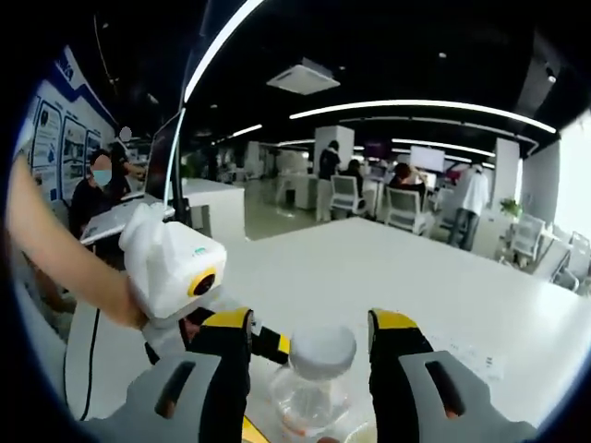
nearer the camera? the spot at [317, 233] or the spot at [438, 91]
The spot at [317, 233]

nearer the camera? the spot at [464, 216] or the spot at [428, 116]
The spot at [464, 216]

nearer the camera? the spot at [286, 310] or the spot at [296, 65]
The spot at [286, 310]

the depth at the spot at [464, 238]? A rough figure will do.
~6 feet

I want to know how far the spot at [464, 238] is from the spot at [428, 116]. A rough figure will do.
~12 feet

